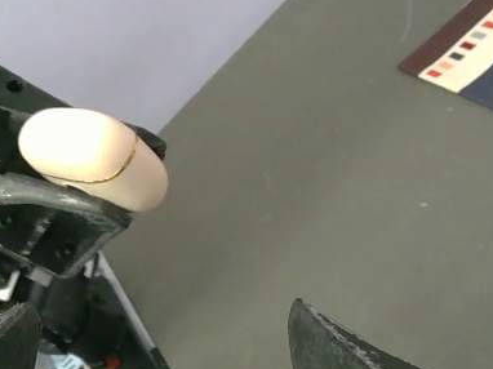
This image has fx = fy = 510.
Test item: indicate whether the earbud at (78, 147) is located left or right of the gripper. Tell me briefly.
Left, judging by the image.
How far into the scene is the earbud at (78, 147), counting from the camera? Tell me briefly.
I'd say 16.1 cm.
